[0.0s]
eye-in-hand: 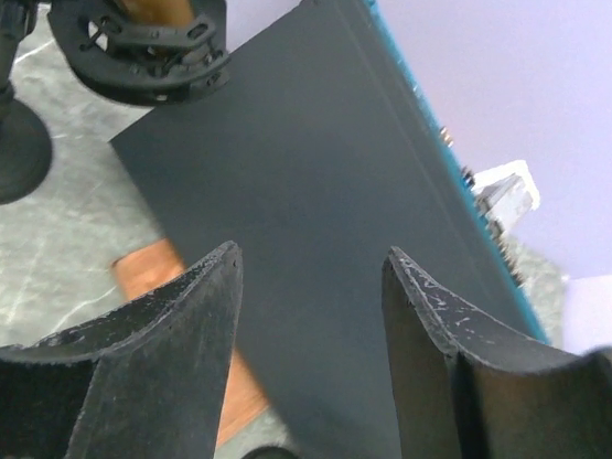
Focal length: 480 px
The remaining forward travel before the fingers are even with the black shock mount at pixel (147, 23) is 0.120 metres.
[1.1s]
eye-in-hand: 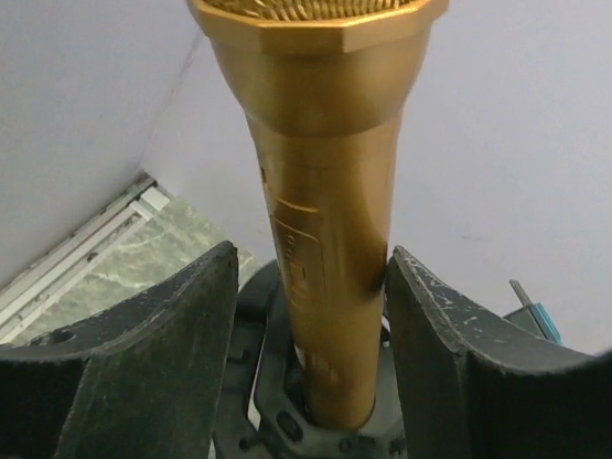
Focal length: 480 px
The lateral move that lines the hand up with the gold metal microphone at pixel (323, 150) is 0.005 metres right.
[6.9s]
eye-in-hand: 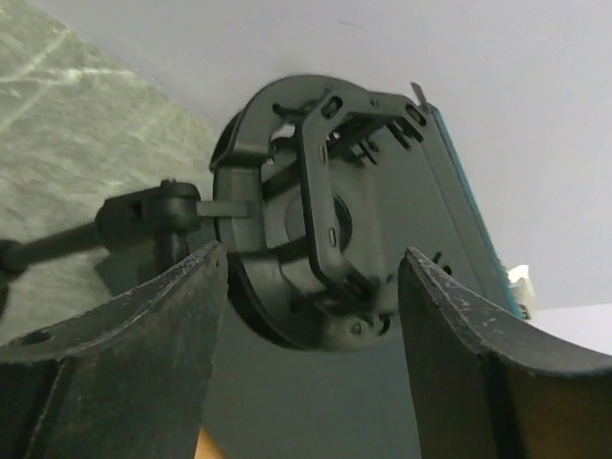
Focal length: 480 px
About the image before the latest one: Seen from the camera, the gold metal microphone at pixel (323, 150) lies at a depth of 0.097 metres.
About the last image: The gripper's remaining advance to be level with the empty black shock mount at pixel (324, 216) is 0.013 metres.
